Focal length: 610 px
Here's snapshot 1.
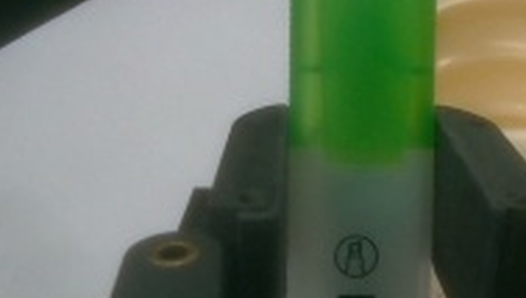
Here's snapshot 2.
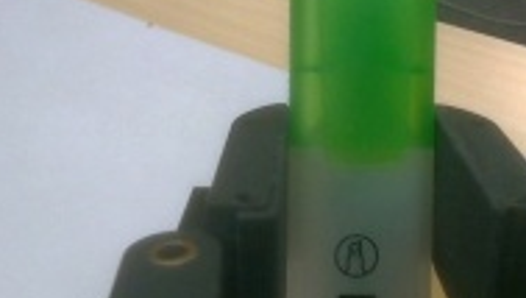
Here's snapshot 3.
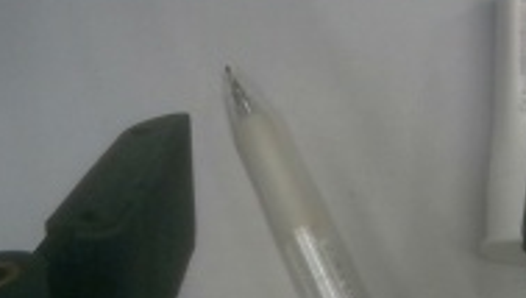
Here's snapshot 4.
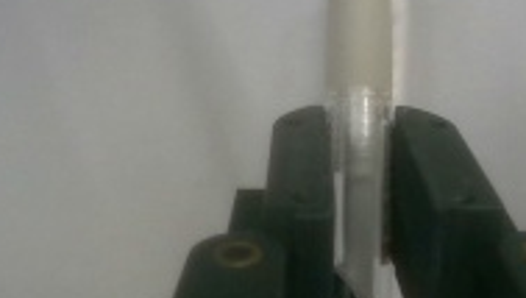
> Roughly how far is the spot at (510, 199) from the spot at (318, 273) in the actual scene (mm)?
127 millimeters
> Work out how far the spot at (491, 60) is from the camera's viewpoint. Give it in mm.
198 millimeters
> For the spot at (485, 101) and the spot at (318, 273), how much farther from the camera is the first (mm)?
118 millimeters
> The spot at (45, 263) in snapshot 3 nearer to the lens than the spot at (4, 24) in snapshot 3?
Yes
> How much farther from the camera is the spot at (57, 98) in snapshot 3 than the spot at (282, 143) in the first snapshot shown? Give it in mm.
117 millimeters
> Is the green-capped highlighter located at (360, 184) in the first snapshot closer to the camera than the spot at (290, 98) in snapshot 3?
Yes
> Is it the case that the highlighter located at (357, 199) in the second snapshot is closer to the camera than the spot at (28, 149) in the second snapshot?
Yes
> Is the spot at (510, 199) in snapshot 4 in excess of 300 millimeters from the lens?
No
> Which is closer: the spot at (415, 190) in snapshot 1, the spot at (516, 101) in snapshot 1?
The spot at (415, 190) in snapshot 1
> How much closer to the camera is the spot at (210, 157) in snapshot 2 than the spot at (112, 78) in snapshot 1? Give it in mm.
152 millimeters
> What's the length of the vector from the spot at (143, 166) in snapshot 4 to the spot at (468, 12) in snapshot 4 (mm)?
122 millimeters
